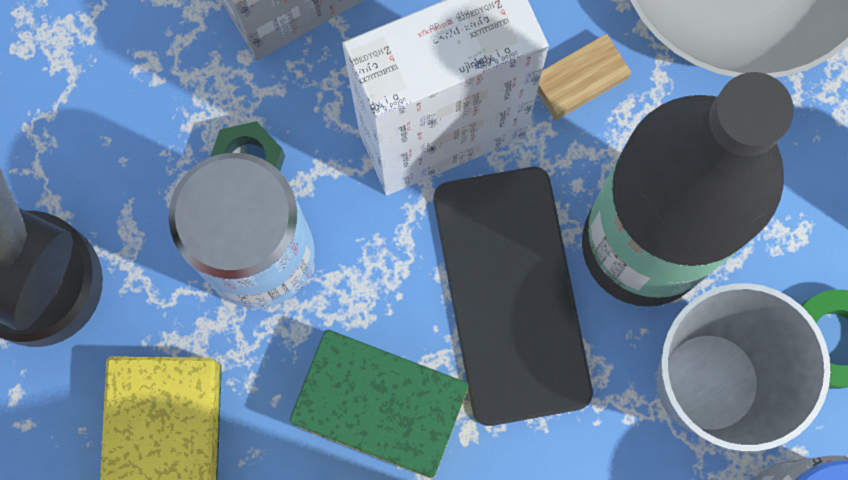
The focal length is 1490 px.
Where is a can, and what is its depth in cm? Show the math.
Pixel: (242, 229)
Edges: (200, 274), (289, 185)
Size in the image = √((289 - 200)² + (274 - 185)²) = 126 px
True size ≈ 6.4 cm
Distance = focal length · true size / size in the image = 1490 · 6.4 / 126 = 75.7 cm
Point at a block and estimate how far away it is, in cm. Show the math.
Pixel: (582, 77)
Edges: (542, 99), (619, 54)
Size in the image = √((619 - 542)² + (99 - 54)²) = 89 px
True size ≈ 5.3 cm
Distance = focal length · true size / size in the image = 1490 · 5.3 / 89 = 88.7 cm
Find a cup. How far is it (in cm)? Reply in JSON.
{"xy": [744, 368], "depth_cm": 86.3}
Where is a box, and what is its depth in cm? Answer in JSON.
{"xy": [444, 85], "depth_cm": 71.0}
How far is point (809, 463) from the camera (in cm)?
77.0
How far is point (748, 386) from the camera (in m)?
0.861
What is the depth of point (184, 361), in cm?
83.9
